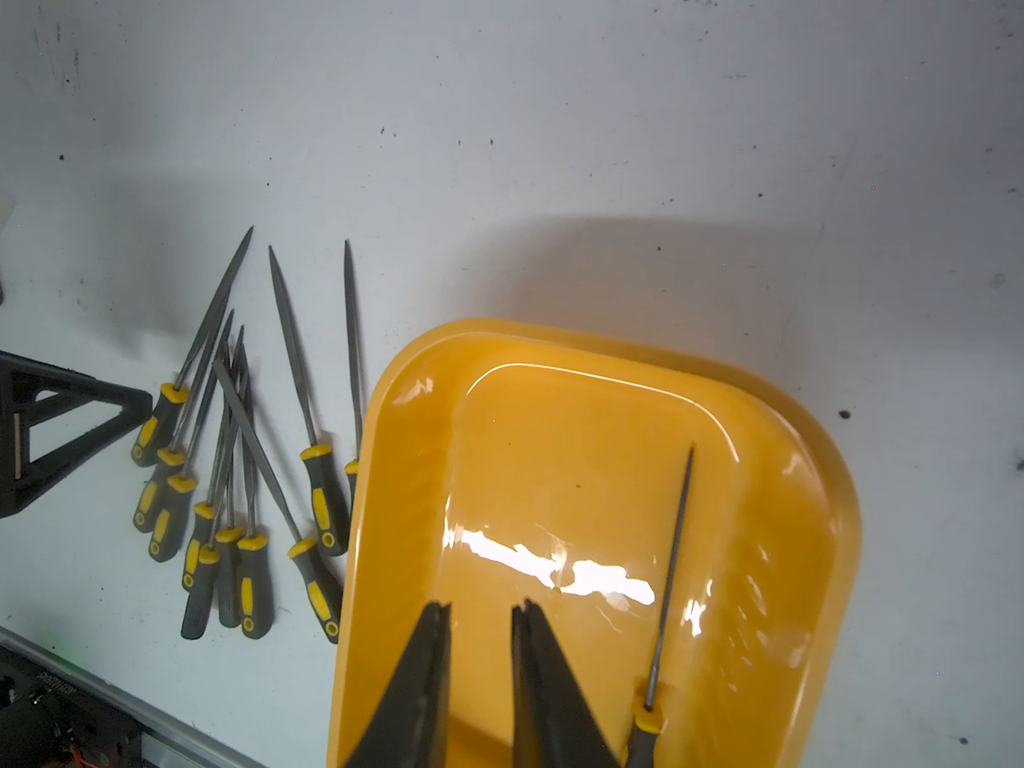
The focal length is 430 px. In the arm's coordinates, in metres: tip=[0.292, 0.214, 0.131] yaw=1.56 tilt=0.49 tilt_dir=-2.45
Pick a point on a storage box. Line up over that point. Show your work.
Storage box: pixel (553, 466)
Going straight down, the gripper lands at: (556, 469)
Offset right in the picture ≈ -0.001 m
Offset up in the picture ≈ 0.002 m
Picture right, in the arm's axes = (cos(yaw), sin(yaw)) = (cos(1.56), sin(1.56)) = (0.011, 1.000)
Picture up, in the arm's axes = (-sin(yaw), cos(yaw)) = (-1.000, 0.011)
Move = offset right × picture right + offset up × picture up = -0.001 × (0.011, 1.000) + 0.002 × (-1.000, 0.011) = (-0.002, -0.001) m
Target = tip + move = (0.292, 0.214) + (-0.002, -0.001) = (0.290, 0.213) m
Distance to move = √((-0.002)² + (-0.001)²) = 0.002 m
Already lined up (within 0.02 m)? 0.002 < 0.02, so yes
